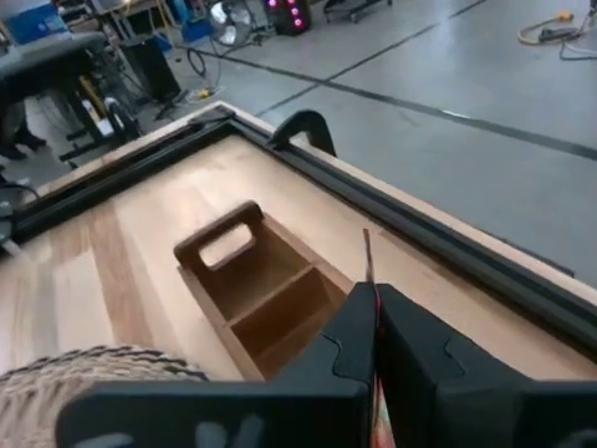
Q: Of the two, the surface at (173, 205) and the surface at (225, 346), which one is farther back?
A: the surface at (173, 205)
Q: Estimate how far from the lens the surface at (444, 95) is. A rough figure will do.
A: 2.3 m
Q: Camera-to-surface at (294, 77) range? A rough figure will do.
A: 3.4 m
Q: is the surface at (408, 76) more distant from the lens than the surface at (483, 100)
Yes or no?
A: yes
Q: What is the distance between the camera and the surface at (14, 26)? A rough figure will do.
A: 0.8 m
